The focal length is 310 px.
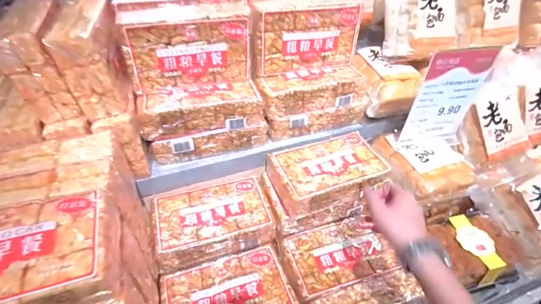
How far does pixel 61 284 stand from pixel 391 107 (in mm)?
668

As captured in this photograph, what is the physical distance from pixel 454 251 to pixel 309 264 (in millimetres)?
283

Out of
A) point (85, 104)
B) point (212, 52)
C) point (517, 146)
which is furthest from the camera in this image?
point (517, 146)

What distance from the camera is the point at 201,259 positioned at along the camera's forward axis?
1.986 ft

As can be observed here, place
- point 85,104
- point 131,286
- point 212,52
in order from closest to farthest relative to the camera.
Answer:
1. point 131,286
2. point 85,104
3. point 212,52

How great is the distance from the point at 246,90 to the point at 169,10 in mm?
207

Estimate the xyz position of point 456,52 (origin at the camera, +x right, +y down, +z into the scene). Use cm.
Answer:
(33.0, -17.7, 54.5)

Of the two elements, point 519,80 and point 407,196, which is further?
point 519,80

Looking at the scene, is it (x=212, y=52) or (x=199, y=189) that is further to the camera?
(x=199, y=189)

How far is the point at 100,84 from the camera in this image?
1.605 ft

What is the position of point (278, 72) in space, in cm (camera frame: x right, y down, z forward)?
(1.7, -17.3, 67.4)

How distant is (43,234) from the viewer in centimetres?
35.3

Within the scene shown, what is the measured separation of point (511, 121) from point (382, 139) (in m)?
0.27

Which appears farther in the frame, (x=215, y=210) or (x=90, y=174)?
(x=215, y=210)

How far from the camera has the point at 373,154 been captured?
0.68m

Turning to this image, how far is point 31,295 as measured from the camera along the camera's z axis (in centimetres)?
31.5

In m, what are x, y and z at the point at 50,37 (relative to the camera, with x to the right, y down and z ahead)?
(-0.315, -0.164, 0.444)

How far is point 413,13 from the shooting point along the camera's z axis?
0.68m

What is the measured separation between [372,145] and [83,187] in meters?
0.58

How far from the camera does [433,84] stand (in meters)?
0.58

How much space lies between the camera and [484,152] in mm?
650

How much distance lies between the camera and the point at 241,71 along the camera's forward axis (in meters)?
0.64

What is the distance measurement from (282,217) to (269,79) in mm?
290
